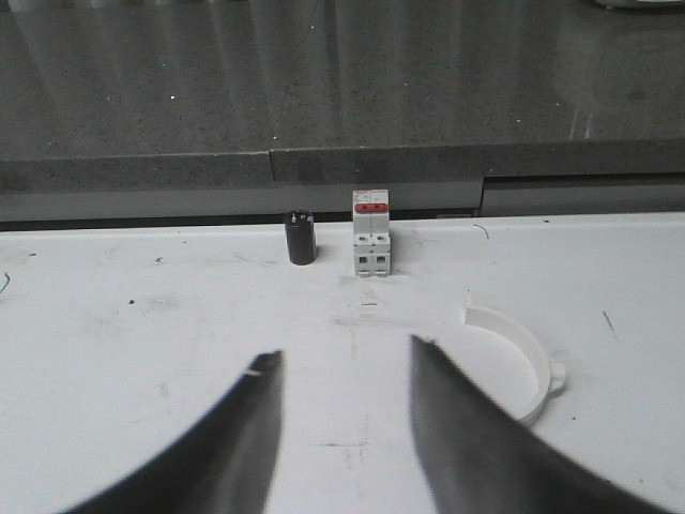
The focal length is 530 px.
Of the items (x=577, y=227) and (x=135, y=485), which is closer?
(x=135, y=485)

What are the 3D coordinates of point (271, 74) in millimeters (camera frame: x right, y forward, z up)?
(-92, 716, 230)

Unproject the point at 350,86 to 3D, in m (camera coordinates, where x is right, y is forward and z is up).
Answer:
(0.015, 0.670, 0.201)

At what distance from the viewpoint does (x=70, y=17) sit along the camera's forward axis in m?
1.00

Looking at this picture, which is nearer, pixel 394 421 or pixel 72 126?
pixel 394 421

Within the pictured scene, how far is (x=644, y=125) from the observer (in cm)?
53.7

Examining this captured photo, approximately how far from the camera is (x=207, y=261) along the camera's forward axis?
1.844ft

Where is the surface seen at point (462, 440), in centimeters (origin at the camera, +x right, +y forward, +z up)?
(1.9, 8.0, -2.9)

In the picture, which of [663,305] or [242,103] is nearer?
[663,305]

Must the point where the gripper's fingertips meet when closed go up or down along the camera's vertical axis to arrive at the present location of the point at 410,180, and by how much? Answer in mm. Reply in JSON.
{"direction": "up", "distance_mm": 100}

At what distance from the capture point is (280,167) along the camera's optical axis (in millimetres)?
557

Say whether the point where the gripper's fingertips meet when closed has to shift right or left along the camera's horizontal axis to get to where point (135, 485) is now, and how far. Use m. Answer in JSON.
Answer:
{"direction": "left", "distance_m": 0.029}

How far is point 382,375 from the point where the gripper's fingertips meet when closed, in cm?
32.8

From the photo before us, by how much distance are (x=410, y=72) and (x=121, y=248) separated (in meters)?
0.42

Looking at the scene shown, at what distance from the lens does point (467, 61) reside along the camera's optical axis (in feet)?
2.33

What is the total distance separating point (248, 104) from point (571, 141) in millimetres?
365

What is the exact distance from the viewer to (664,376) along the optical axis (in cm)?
41.7

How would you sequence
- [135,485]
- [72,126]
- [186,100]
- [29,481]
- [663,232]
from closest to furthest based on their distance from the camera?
[135,485], [29,481], [663,232], [72,126], [186,100]

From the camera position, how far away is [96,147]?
57.5cm

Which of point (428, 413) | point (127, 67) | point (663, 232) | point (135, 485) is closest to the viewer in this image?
point (135, 485)

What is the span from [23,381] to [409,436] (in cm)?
32.4

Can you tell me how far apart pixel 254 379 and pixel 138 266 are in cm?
50.5

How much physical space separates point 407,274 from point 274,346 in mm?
152

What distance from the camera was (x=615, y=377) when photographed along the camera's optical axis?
1.375ft

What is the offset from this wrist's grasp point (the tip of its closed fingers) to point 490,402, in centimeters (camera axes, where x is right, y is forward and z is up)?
(2.2, -3.0, 0.6)

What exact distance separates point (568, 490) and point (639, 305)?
0.48 m

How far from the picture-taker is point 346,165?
21.78 inches
